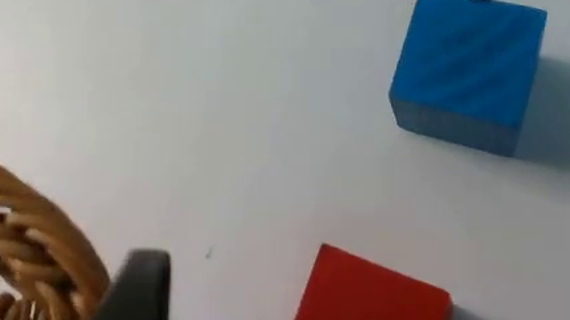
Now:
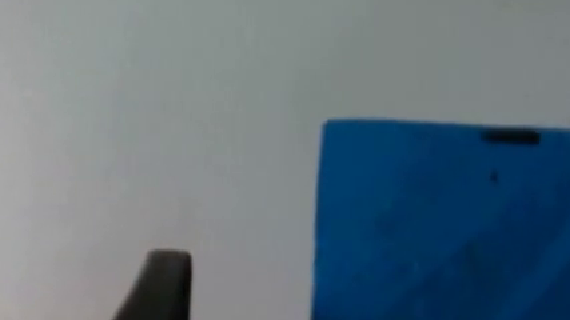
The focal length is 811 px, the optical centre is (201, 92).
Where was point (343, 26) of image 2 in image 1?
out of view
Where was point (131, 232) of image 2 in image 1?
[319, 48]
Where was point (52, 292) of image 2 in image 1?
[277, 67]
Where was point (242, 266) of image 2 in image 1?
[368, 69]
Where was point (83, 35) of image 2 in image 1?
out of view
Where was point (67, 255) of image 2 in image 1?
[286, 53]
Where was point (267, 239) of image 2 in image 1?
[382, 59]
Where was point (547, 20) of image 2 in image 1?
out of view
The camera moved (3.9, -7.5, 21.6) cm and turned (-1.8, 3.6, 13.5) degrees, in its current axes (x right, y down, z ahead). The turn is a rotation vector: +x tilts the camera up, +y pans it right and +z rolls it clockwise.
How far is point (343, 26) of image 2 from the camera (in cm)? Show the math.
In image 1: out of view, so can't triangulate
Depth: about 17.4 cm
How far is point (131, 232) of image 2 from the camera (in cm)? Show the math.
In image 1: (319, 48)
Lens distortion: small
Without the rotation = (319, 48) rotated by (1.8, -3.6, -13.5) degrees = (252, 3)
Disparity in y = 3 - 232 = -229 px
Pixels from centre = 3 - 92 = -89 px
Depth = (focal length * move down - pixels from centre * move ahead) / disparity = (811 * (-7.5) - (-89) * 21.6) / (-229) = (-6082.5 - (-1922.4)) / (-229) = -4160.1 / (-229) = 18.2 cm
